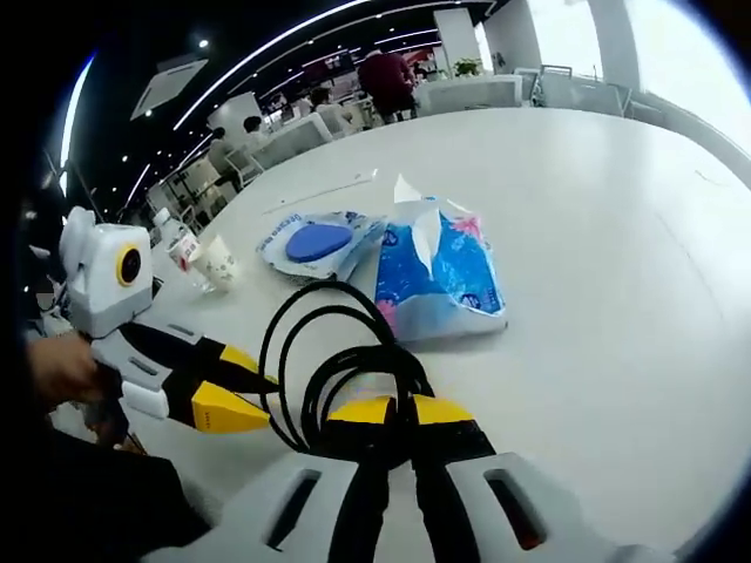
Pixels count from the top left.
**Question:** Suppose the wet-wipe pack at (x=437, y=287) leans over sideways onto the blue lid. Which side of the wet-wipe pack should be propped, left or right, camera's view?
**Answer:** left

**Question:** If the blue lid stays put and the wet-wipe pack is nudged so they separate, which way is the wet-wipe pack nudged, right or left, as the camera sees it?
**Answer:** right

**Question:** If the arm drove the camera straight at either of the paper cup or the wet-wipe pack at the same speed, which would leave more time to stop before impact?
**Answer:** the paper cup

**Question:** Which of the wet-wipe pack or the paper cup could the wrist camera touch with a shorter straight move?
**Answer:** the wet-wipe pack

